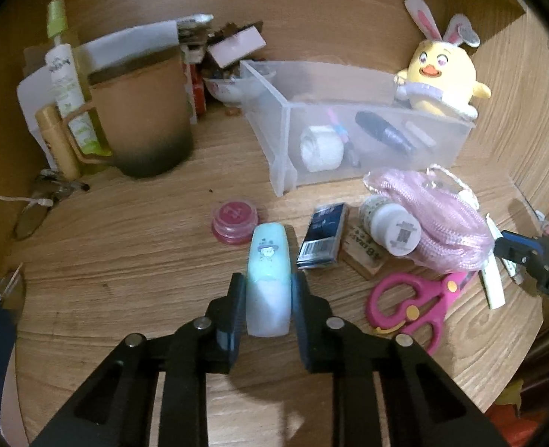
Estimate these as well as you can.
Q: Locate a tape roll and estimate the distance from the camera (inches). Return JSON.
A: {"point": [321, 149], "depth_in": 6.4}
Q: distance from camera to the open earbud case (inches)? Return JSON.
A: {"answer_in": null}
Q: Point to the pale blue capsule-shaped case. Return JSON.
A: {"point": [267, 279]}
